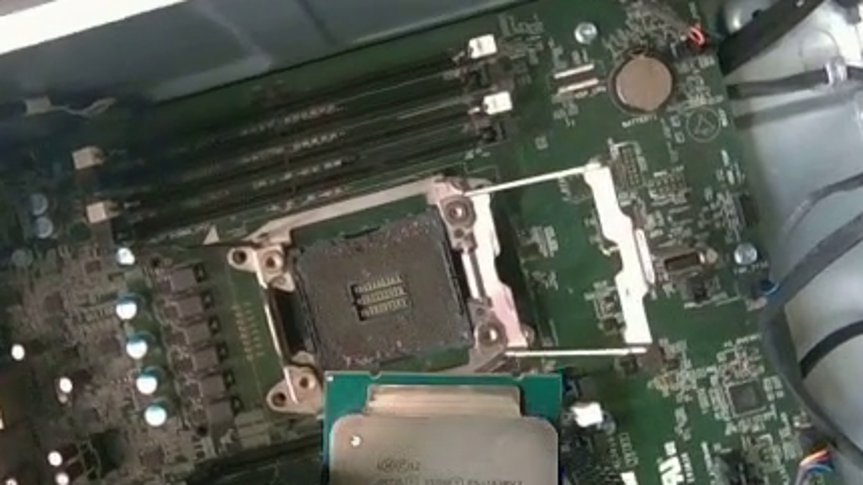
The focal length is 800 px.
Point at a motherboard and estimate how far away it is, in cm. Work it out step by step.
Location: (159, 327)
Opposite edges: (18, 431), (764, 261)
Apparent size = sqrt((764 - 18)^2 + (431 - 261)^2) = 765 px
Real size: about 28.7 cm
Distance from the camera = focal length * real size / apparent size = 800 * 28.7 / 765 = 30.0 cm
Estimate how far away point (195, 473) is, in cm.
29.8
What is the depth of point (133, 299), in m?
0.297
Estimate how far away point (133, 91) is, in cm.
28.8
